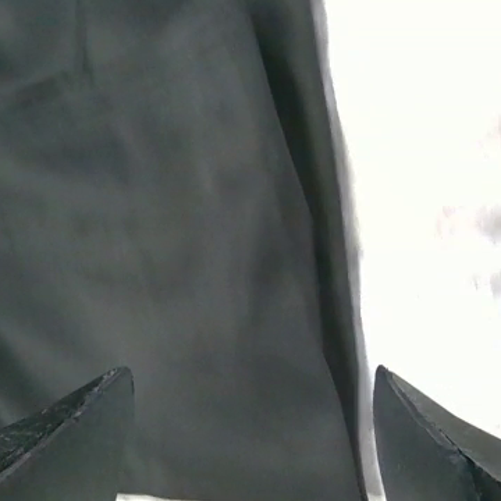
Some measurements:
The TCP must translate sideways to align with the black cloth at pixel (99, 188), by 6.5 centimeters to the left.
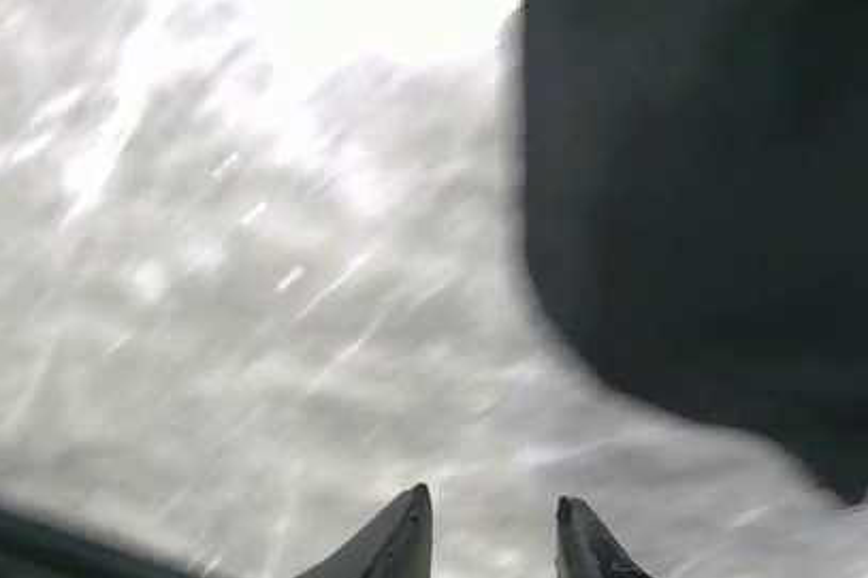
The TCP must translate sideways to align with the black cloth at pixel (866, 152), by 6.3 centimeters to the right.
